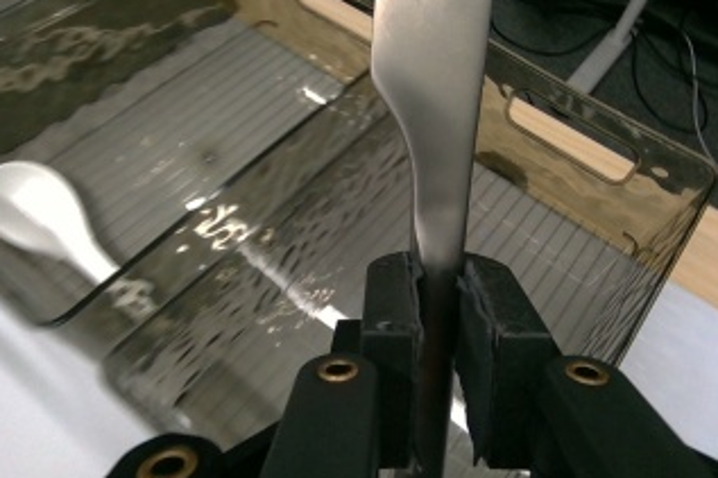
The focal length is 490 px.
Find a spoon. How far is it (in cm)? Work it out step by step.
Position in the image: (26, 202)
Edge pixels: (34, 250), (68, 183)
Size in the image = sqrt((68 - 34)^2 + (250 - 183)^2) = 75 px
Real size: about 4.2 cm
Distance = focal length * real size / size in the image = 490 * 4.2 / 75 = 27.4 cm
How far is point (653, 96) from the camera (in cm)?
131.6
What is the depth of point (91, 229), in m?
0.287
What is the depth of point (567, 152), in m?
0.293
